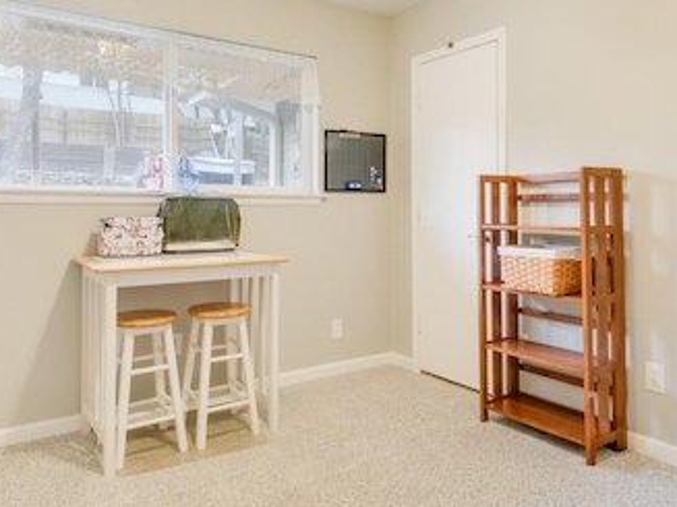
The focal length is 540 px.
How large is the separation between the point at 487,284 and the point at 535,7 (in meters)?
1.48

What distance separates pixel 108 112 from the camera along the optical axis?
276 centimetres

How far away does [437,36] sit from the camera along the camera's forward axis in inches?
134

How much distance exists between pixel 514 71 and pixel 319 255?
62.3 inches

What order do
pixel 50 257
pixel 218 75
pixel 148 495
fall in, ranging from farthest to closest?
pixel 218 75
pixel 50 257
pixel 148 495

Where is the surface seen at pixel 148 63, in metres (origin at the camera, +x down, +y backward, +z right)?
(-1.03, -2.85, -1.03)

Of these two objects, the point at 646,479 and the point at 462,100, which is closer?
the point at 646,479

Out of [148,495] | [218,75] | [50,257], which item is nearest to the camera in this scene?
[148,495]

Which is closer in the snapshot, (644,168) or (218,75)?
(644,168)

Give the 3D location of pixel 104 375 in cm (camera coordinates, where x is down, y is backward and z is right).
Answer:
(51, -227, -98)

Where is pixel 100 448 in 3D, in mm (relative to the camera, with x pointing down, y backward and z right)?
(885, -2498, -1095)

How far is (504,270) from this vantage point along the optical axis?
2710mm

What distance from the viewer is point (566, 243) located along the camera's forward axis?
2778mm

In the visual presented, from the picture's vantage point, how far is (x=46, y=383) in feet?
8.52

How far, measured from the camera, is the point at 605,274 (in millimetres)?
2442

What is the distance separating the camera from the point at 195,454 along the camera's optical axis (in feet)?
8.03

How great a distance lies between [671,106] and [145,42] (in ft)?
8.41

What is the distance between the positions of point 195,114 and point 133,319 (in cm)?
125

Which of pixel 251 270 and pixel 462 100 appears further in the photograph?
pixel 462 100

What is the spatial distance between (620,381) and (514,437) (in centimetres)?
55

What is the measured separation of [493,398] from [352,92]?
211 cm

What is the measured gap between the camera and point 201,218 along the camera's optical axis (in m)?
2.79

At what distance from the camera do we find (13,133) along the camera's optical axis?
2510mm
